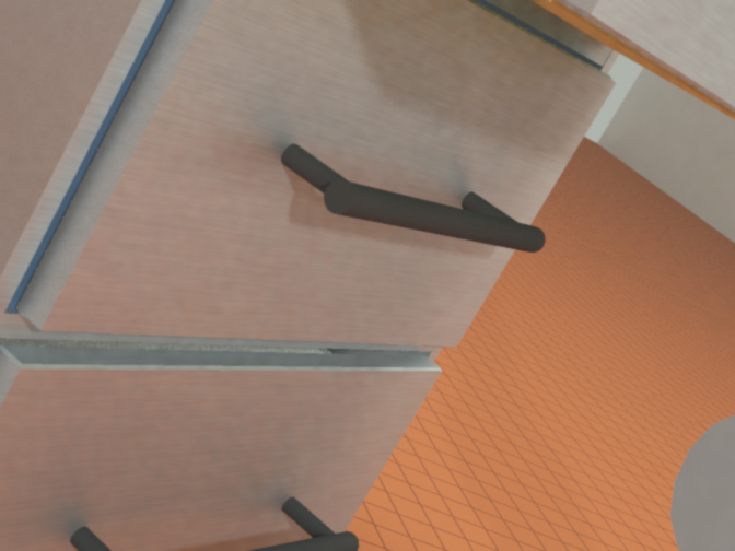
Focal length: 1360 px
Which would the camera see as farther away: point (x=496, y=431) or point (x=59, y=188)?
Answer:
Point (x=496, y=431).
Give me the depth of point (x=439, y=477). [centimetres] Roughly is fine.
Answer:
About 98 cm.
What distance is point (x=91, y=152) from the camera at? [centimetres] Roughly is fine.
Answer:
About 40 cm.
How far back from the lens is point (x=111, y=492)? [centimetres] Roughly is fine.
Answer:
About 48 cm.
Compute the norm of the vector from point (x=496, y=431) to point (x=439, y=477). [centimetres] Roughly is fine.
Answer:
About 19 cm.
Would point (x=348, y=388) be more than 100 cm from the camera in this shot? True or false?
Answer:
False.
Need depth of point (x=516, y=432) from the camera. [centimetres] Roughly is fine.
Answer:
About 119 cm.
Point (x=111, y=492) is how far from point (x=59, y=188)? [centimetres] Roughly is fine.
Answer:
About 14 cm.
